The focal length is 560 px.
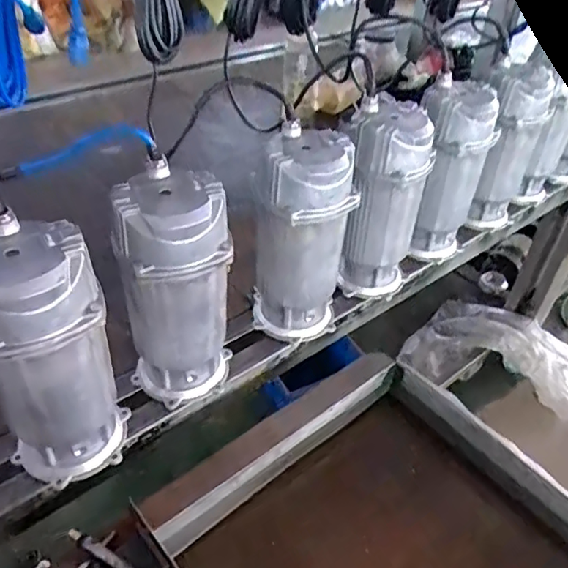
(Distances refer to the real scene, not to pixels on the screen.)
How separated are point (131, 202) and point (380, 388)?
475 mm

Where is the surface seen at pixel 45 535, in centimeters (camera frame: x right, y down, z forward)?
(-29.2, 30.7, 68.9)

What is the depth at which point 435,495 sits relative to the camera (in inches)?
30.72

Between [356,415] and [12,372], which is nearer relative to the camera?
[12,372]

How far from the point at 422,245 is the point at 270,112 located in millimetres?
783

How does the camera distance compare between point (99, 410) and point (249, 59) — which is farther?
point (249, 59)

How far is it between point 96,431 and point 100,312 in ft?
0.58

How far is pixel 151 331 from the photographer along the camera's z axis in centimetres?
69.6

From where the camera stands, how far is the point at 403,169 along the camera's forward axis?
0.79m

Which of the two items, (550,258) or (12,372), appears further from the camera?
(550,258)

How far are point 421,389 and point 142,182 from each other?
49.6cm

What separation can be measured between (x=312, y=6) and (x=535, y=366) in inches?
49.53

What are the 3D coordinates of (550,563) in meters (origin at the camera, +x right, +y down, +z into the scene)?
(0.336, 0.353, 0.711)

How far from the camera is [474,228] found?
1.12 meters

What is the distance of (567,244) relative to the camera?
1643 mm

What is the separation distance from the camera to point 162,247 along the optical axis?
59.4cm

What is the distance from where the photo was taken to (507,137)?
100.5 centimetres

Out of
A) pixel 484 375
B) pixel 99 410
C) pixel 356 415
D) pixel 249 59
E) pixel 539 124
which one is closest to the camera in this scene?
pixel 99 410

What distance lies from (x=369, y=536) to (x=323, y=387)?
0.21 meters

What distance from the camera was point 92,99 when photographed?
159.0 cm

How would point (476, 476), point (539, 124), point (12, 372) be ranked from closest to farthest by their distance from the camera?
point (12, 372)
point (476, 476)
point (539, 124)

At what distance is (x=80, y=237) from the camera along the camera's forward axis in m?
0.54

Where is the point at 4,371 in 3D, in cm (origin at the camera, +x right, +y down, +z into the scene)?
(-27.2, 8.5, 54.8)
